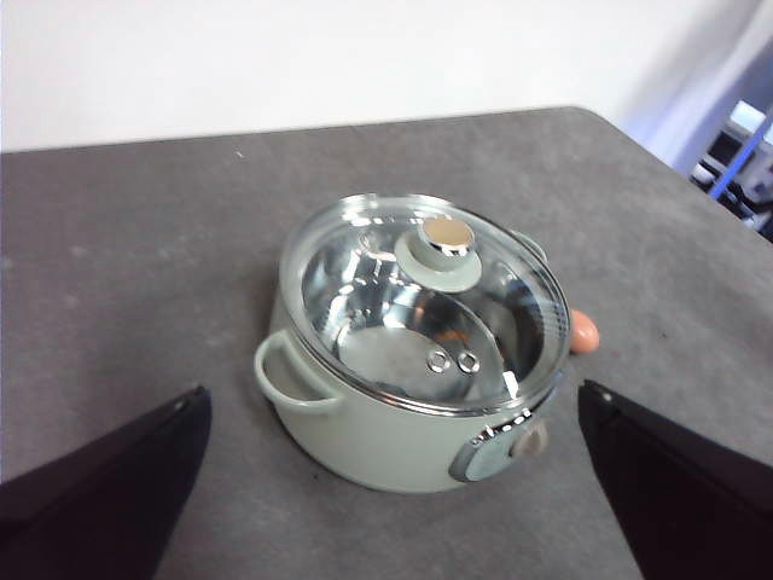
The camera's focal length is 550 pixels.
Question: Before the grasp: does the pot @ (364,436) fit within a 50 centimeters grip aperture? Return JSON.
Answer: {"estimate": true}

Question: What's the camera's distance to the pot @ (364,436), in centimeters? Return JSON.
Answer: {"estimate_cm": 38.5}

